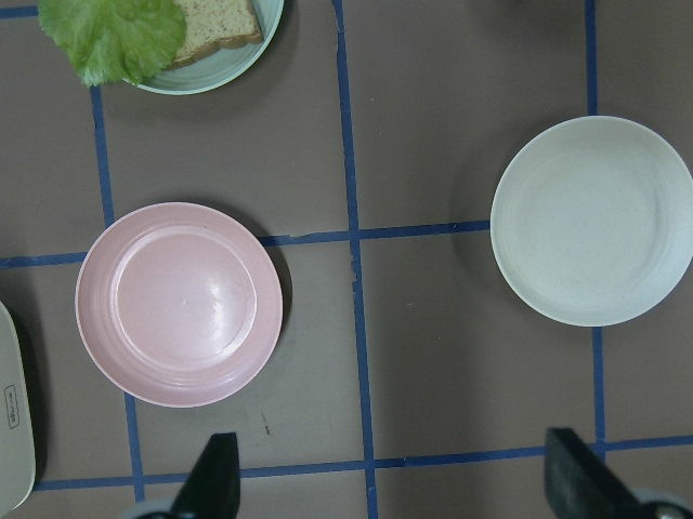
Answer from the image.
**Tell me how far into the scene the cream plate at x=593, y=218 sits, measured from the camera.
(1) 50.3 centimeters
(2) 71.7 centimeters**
1

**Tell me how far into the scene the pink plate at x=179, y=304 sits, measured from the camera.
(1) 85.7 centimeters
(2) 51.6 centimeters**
2

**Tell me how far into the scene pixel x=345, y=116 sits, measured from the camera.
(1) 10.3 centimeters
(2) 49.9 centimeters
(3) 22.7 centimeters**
2

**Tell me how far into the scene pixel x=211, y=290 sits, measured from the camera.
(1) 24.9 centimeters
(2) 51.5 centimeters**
2

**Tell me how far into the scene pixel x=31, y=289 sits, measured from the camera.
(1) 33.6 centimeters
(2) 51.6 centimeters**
2

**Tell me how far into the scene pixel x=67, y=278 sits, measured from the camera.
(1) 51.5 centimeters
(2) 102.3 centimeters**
1

